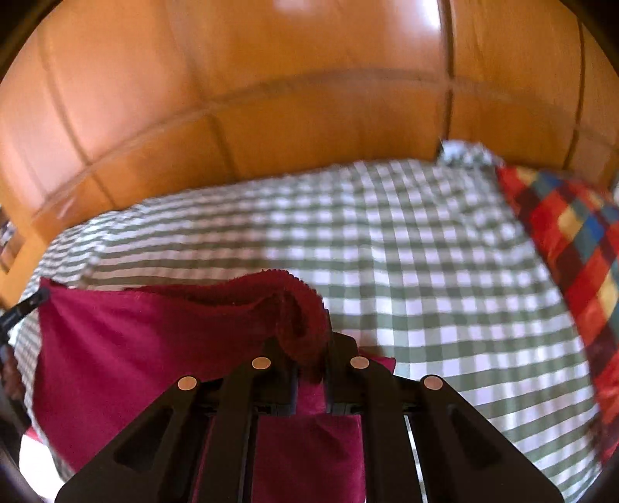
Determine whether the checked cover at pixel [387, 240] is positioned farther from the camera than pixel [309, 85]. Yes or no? No
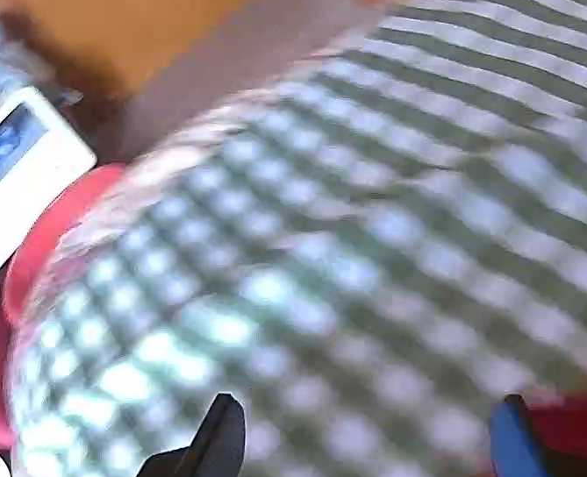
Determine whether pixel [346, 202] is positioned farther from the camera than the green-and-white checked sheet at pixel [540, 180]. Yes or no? Yes
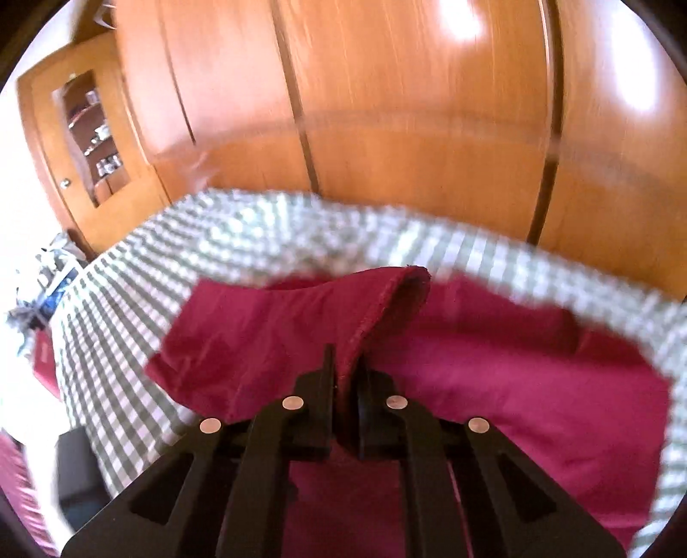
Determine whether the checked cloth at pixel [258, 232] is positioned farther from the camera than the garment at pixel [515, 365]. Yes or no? Yes
